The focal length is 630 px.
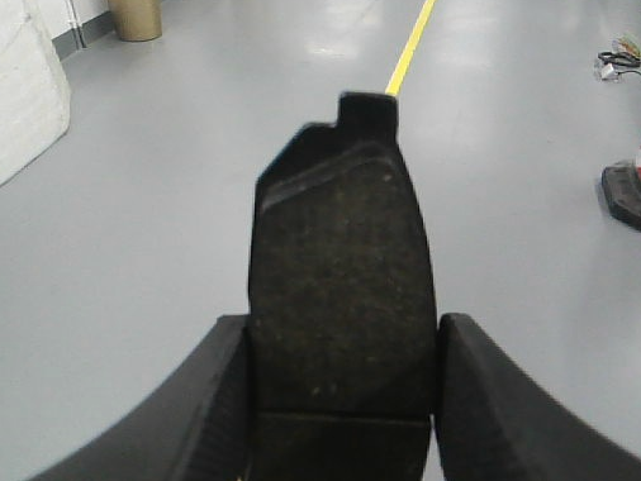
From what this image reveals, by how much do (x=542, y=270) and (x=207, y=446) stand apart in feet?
5.84

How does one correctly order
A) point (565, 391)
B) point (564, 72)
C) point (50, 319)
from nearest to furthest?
point (565, 391), point (50, 319), point (564, 72)

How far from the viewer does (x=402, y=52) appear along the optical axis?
10.448 feet

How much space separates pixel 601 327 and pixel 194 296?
1.05 metres

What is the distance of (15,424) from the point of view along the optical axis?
4.539 feet

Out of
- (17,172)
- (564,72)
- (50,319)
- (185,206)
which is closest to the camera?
(50,319)

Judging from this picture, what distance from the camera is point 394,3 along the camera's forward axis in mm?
3905

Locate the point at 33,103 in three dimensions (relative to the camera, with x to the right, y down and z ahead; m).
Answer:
(-1.041, -0.502, 2.299)

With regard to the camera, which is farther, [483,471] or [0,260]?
[0,260]

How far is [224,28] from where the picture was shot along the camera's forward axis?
3577 mm

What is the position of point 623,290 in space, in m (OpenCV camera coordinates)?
(0.815, 0.135, 1.673)

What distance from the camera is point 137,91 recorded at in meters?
2.84

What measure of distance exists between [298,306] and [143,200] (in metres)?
2.06

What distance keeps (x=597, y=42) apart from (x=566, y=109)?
950 mm

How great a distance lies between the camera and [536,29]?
11.337ft

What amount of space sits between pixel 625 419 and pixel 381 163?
1.44m

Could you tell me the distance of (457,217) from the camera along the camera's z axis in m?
1.97

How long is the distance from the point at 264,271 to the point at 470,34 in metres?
3.57

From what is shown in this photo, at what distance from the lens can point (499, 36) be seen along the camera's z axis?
3365mm

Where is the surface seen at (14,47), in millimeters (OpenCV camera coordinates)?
(-1044, -663, 2156)

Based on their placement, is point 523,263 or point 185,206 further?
point 185,206

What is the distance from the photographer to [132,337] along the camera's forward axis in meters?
1.58

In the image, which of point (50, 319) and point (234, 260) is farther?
point (234, 260)
